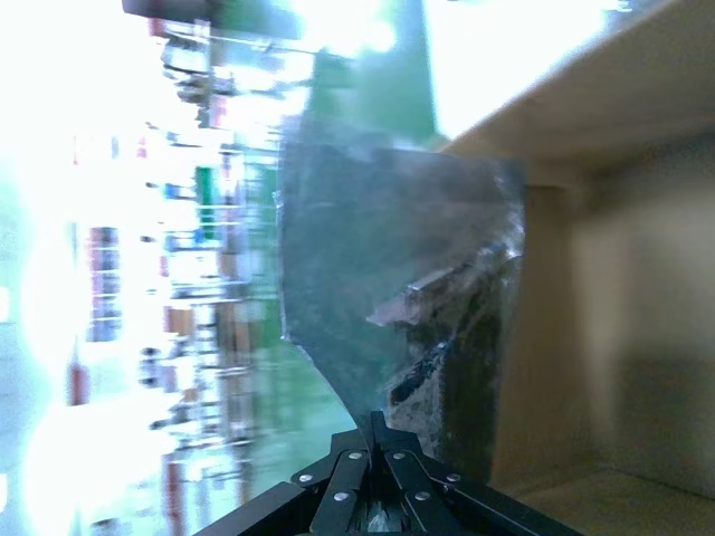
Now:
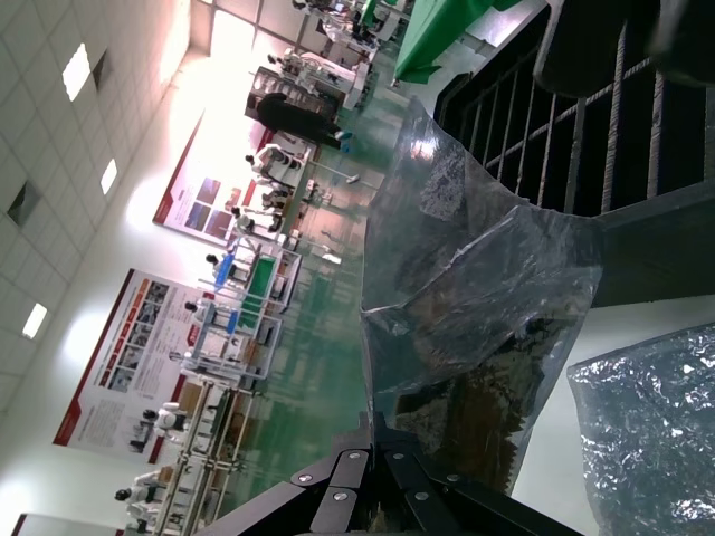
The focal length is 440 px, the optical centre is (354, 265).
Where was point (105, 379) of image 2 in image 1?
[95, 334]
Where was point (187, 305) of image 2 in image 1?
[142, 239]
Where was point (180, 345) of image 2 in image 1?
[154, 280]
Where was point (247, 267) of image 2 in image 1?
[191, 182]
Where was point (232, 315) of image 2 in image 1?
[195, 234]
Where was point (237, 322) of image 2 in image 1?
[202, 239]
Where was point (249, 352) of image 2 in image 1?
[226, 264]
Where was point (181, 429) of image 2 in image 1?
[185, 354]
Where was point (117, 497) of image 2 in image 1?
[153, 429]
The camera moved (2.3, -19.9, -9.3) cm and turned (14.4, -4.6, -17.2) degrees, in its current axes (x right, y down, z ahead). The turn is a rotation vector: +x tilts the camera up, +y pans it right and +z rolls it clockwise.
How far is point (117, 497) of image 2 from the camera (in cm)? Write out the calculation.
In image 1: (153, 429)
Lens distortion: small
Without the rotation = (153, 429) rotated by (-14.4, 4.6, 17.2) degrees = (115, 488)
Parallax in y = 488 - 497 = -9 px, too small to triangulate
Estimated depth ≈ 562.5 cm
